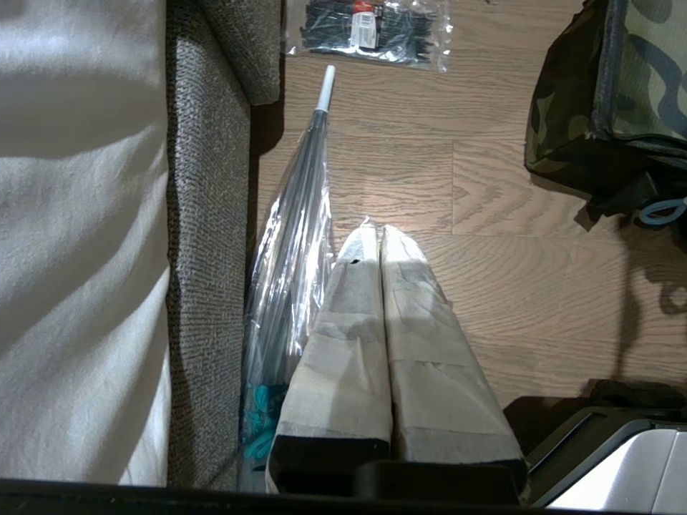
the depth at point x=5, y=69? Give it in inches. -> Relative to the camera, point x=5, y=69 sits at a depth of 5.9 inches.
What distance separates point x=681, y=317 from the camera? Give it in inches. -> From the lens, point x=681, y=317 is about 24.5 inches away.
nearer the camera? point x=645, y=237 or point x=193, y=338 -> Of point x=645, y=237 and point x=193, y=338, nearest the camera position is point x=193, y=338.
Can you tell how far point x=675, y=368 is from the camera? Give it in inches. -> Point x=675, y=368 sits 24.2 inches from the camera.
Looking at this photo, is point x=93, y=307 or point x=658, y=368 farther from where the picture was taken? -> Comparing point x=658, y=368 and point x=93, y=307, the more distant object is point x=658, y=368.
how far apart point x=681, y=317 and point x=675, y=368
Give it in inches. -> Straight-line distance, point x=681, y=317 to point x=675, y=368: 2.7 inches.
Could you work out the distance between point x=658, y=368 and point x=193, y=338? Give it in inches. -> In the real scene, point x=658, y=368 and point x=193, y=338 are separated by 23.8 inches, point to point.
